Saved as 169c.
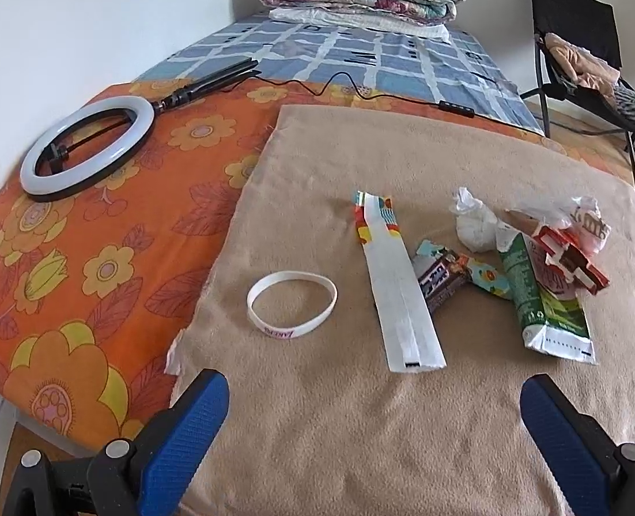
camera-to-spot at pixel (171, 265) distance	0.309 metres.
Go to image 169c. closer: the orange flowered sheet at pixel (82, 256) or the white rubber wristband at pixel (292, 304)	The white rubber wristband.
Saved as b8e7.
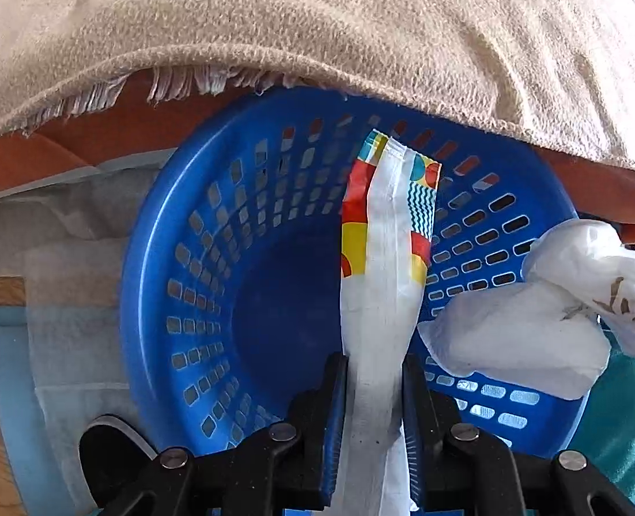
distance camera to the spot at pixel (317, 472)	0.067 metres.
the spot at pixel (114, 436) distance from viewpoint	0.296 metres.
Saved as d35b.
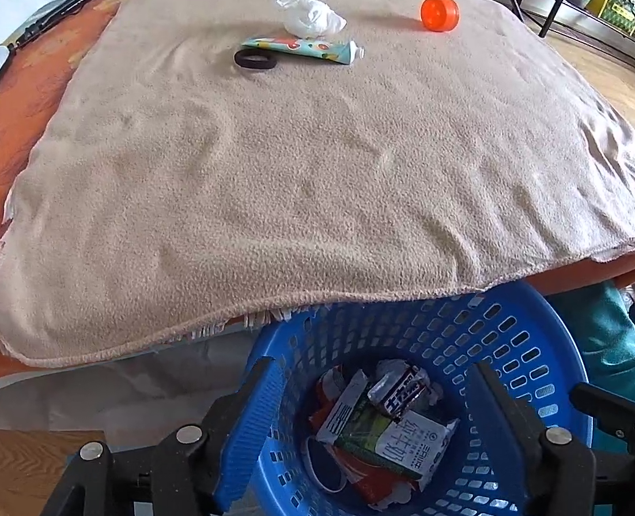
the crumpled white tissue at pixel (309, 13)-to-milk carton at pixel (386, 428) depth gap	0.075 metres.
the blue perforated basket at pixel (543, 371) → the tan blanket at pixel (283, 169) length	0.243 metres.
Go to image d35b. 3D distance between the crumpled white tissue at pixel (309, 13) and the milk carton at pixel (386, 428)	0.412 metres.
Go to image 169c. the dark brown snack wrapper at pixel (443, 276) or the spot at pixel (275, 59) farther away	The spot at pixel (275, 59).
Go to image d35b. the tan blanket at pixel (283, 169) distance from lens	0.200 metres.
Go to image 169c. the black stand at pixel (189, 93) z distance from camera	0.516 metres.
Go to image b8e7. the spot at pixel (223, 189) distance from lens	0.178 metres.
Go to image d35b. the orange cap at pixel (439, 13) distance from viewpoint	0.305 metres.
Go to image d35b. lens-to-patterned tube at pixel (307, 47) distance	0.254 metres.
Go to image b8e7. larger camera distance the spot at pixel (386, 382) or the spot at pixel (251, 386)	The spot at pixel (251, 386).
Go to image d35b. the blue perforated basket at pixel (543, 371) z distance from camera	0.230 metres.
